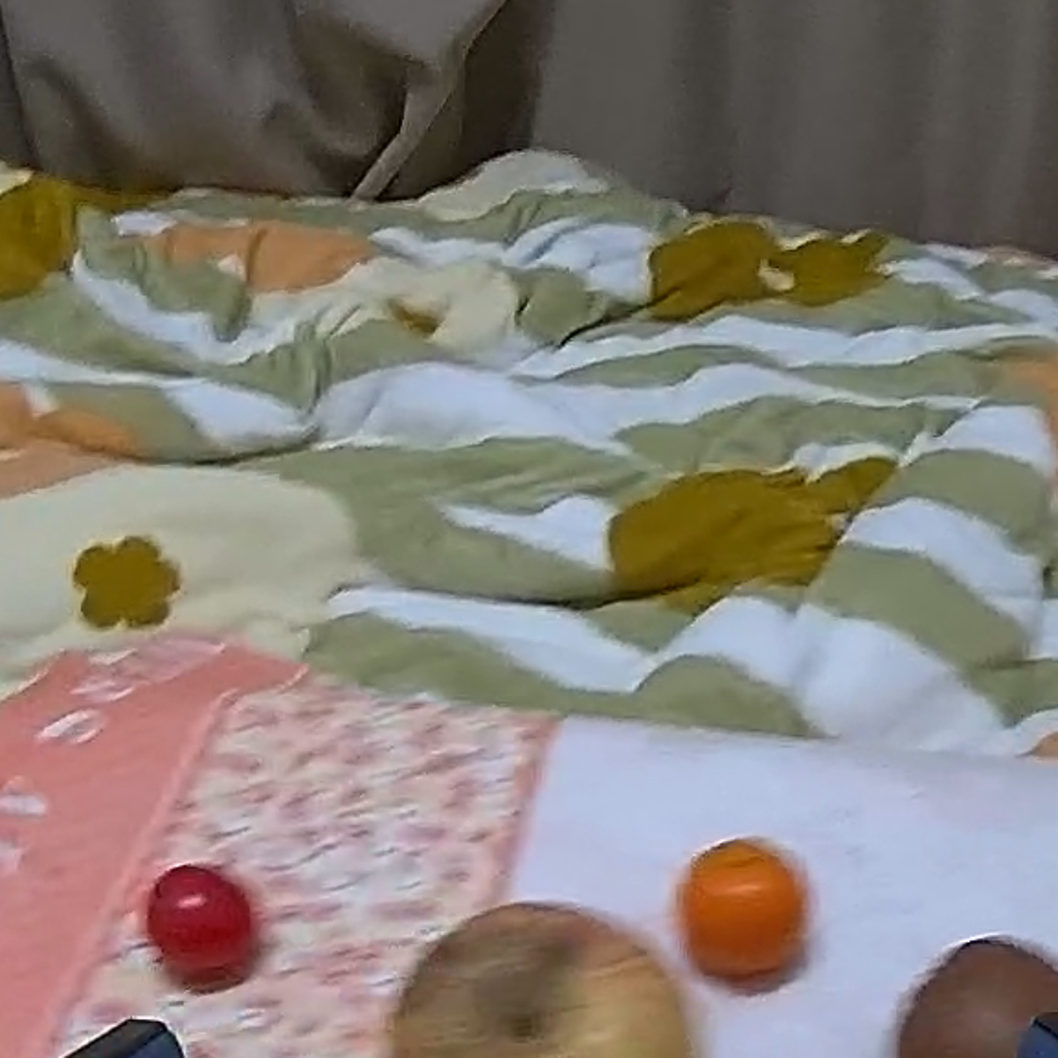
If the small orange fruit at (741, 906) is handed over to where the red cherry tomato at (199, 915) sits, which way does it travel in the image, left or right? left
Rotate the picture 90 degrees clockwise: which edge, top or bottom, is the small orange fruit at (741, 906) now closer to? bottom
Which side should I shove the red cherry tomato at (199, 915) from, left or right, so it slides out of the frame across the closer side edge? right
